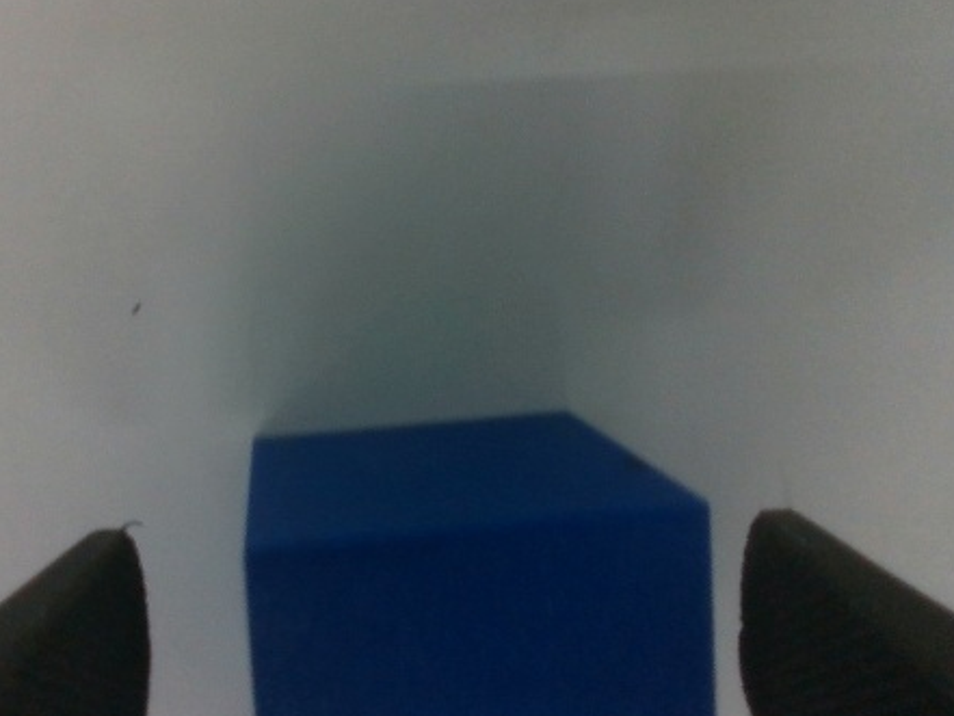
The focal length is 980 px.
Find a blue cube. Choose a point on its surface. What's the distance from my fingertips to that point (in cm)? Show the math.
Where the fingertips would meet: pixel (442, 597), depth ~ 11.9 cm
Blue cube: pixel (477, 557), depth ~ 11.3 cm
Forward = object depth - fingertip depth = 11.3 - 11.9 = -0.6 cm
Right of the fingertips ~ 0.4 cm
Down from the fingertips ~ -0.6 cm
Distance = sqrt(forward**2 + right**2 + down**2) = sqrt((-0.6)**2 + 0.4**2 + (-0.6)**2) = 0.9 cm
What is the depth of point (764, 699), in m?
0.112
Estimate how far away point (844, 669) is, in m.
0.093
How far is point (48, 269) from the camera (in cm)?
14.7
